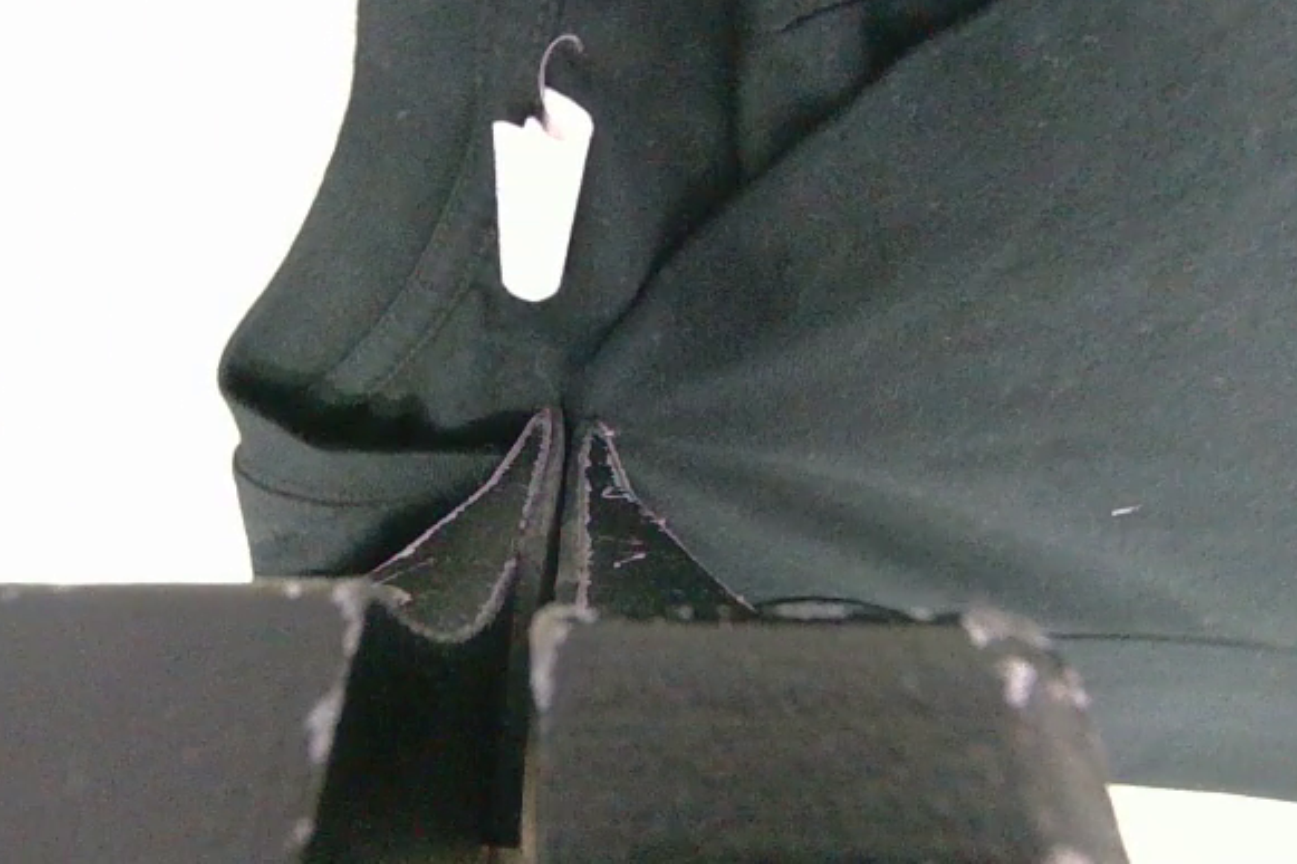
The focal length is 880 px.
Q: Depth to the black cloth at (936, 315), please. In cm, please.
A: 13.1 centimetres
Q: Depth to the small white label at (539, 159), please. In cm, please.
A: 12.3 centimetres
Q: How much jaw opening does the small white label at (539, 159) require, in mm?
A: 12 millimetres
